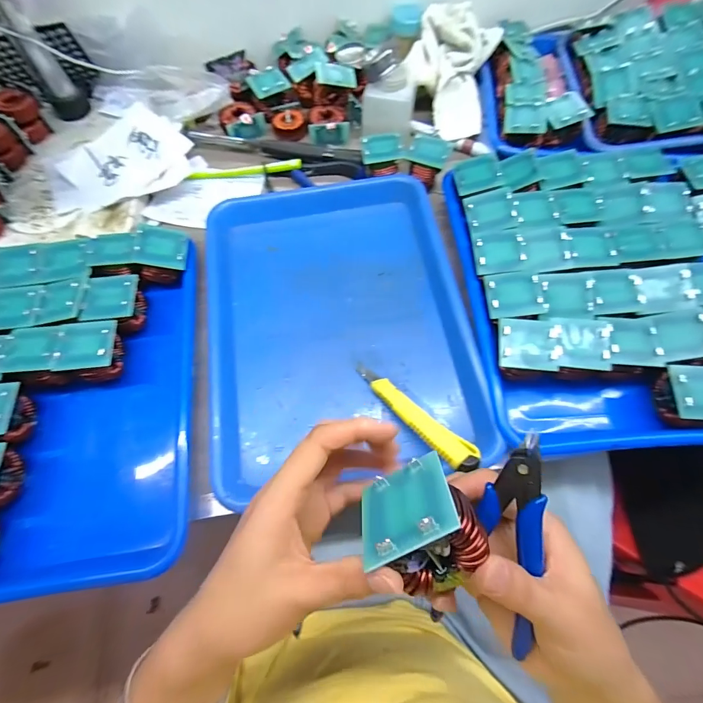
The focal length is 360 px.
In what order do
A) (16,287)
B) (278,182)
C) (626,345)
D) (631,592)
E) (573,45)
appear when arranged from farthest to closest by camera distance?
(631,592) > (573,45) > (278,182) > (16,287) > (626,345)

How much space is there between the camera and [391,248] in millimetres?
408

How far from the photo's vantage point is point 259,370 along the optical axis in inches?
13.83

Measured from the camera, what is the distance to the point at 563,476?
35.9 centimetres

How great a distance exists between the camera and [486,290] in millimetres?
340

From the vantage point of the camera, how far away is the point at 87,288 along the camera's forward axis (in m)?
0.34

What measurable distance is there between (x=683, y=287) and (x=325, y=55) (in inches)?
19.49

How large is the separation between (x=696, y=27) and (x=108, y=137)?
77.6 cm

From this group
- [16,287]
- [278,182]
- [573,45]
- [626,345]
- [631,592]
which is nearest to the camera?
[626,345]

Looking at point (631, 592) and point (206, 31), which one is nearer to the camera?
point (206, 31)

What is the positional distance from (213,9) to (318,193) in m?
0.30

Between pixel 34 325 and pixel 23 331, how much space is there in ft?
0.03

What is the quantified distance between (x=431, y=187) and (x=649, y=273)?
0.812 feet

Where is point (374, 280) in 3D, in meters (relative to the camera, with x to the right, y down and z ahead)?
(0.025, -0.079, 0.399)

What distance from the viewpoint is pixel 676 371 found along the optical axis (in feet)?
0.98

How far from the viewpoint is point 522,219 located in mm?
367

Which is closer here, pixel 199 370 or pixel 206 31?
pixel 199 370

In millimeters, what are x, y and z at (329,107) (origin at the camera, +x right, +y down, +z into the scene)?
(-29, -324, 480)

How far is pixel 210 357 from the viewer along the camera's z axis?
0.33 meters

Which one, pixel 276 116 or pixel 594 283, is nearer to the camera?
pixel 594 283

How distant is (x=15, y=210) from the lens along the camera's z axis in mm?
406

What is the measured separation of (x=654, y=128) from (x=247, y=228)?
489mm

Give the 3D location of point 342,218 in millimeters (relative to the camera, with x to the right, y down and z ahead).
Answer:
(-11, -157, 425)
